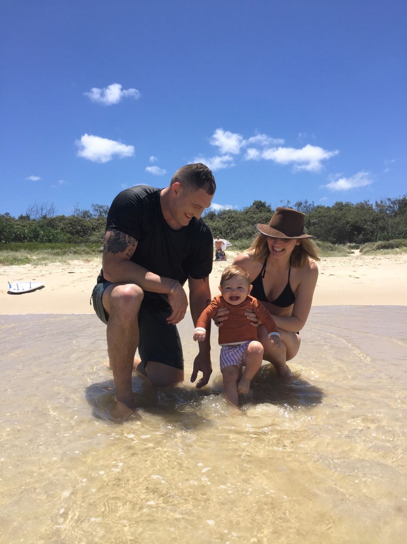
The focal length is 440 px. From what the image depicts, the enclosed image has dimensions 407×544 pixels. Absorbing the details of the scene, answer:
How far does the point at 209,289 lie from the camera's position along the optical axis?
129 inches

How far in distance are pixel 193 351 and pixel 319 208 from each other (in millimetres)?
34007

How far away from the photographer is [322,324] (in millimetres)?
5172

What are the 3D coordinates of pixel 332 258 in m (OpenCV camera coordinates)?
(4.13, -0.42, 14.05)

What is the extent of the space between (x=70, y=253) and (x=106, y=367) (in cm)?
1394

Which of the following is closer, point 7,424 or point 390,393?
point 7,424

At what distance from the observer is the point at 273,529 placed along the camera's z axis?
4.96 ft

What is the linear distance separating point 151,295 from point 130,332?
67 centimetres

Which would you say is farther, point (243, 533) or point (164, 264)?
point (164, 264)

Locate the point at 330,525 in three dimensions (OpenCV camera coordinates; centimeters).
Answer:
(44, 88, 153)

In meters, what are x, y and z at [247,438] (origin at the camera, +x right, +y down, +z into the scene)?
(0.22, 0.84, 2.20)

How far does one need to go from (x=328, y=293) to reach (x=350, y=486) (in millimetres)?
6020

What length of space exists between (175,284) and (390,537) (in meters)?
1.72

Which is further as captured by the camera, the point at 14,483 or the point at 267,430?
the point at 267,430

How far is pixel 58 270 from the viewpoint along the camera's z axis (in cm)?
1058

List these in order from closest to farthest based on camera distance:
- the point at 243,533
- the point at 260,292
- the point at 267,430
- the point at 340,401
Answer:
1. the point at 243,533
2. the point at 267,430
3. the point at 340,401
4. the point at 260,292

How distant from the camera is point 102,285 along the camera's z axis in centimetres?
290

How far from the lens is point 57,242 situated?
28000 mm

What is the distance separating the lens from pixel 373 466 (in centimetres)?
193

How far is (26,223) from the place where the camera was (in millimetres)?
36344

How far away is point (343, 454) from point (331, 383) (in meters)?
1.09

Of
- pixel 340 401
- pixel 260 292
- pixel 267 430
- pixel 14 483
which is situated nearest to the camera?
pixel 14 483

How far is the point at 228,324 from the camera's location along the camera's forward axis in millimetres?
2965
